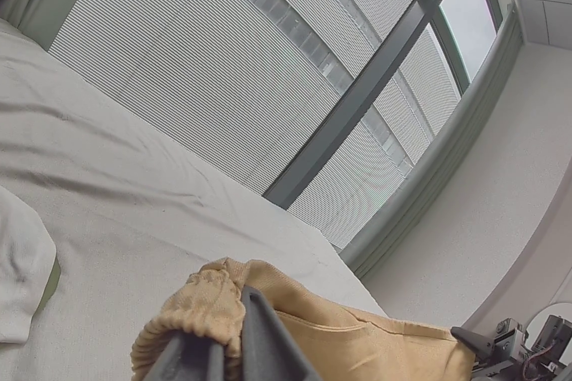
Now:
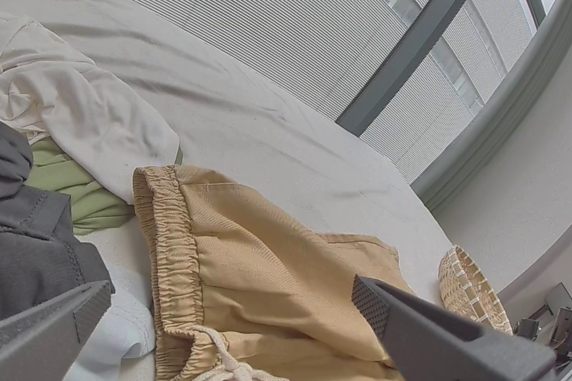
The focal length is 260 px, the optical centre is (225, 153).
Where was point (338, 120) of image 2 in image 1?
[266, 192]
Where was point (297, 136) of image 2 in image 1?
[211, 225]
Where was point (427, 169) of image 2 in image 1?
[358, 235]
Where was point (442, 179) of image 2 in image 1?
[374, 242]
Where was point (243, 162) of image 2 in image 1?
[137, 272]
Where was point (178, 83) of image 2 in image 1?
[78, 173]
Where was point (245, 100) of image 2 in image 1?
[158, 187]
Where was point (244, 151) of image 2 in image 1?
[140, 257]
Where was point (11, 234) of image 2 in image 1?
moved
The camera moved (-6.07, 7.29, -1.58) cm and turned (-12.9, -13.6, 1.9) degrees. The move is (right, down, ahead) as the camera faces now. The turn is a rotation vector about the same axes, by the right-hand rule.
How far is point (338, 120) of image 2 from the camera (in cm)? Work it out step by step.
Match in image 1: (266, 192)
Lens distortion: too large to triangulate
Depth ~ 139.6 cm
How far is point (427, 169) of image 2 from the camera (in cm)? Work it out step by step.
Match in image 1: (358, 235)
Lens distortion: too large to triangulate
Depth ~ 142.8 cm
